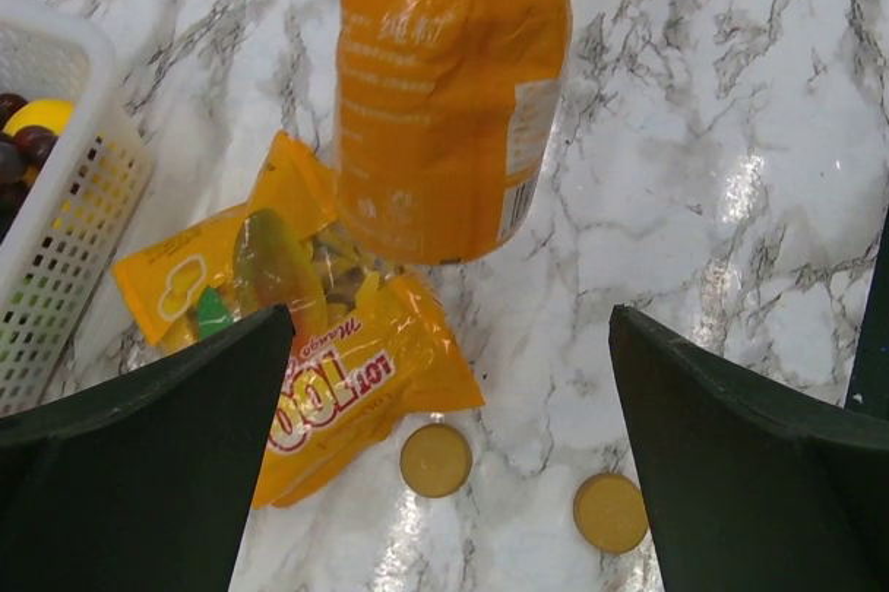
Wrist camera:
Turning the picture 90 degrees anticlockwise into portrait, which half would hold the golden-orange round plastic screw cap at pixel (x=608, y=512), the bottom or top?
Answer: top
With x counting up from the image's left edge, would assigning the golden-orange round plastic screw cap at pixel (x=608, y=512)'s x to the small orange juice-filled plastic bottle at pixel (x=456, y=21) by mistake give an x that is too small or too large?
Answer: too large
